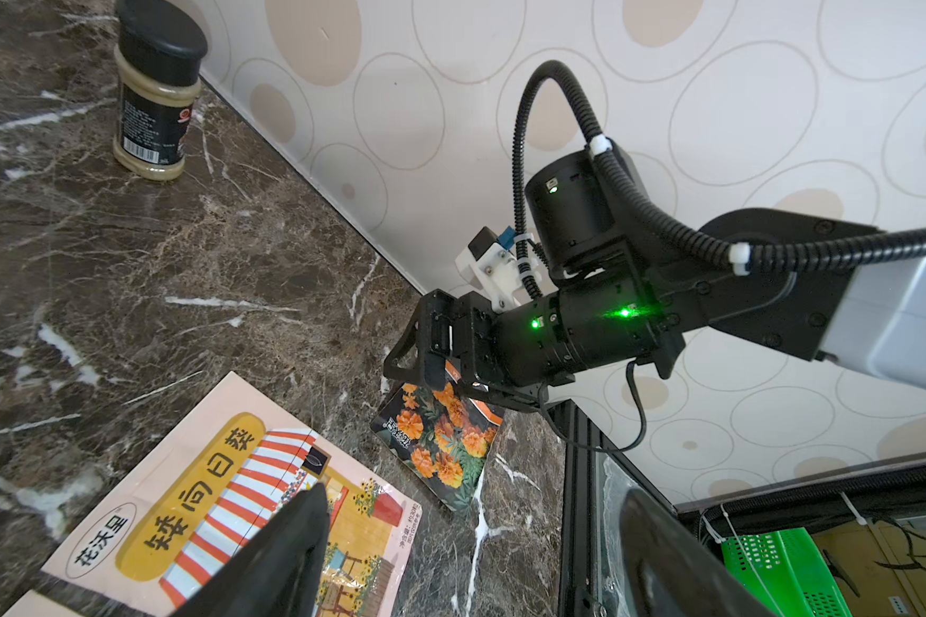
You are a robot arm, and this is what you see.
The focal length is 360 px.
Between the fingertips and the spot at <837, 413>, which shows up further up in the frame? the spot at <837, 413>
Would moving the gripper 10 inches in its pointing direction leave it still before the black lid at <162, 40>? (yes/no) no
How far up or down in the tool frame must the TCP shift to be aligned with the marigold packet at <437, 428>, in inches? down by 6.1 inches
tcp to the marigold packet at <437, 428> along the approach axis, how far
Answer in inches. 7.3 inches
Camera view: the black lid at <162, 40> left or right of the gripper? left
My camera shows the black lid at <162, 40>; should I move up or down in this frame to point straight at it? up
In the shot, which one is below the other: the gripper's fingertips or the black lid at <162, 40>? the gripper's fingertips
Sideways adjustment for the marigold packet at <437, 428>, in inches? left by 1.2 inches
